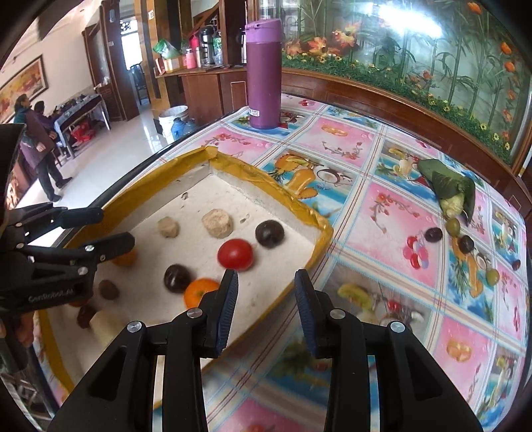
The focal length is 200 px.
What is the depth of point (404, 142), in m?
0.323
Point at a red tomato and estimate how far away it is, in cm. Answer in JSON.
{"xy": [235, 254], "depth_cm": 16.9}
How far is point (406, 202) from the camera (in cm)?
24.2
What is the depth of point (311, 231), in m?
0.192
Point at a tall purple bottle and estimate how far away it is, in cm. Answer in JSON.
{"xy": [264, 73], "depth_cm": 28.7}
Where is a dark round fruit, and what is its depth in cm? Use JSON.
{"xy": [269, 233], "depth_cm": 18.6}
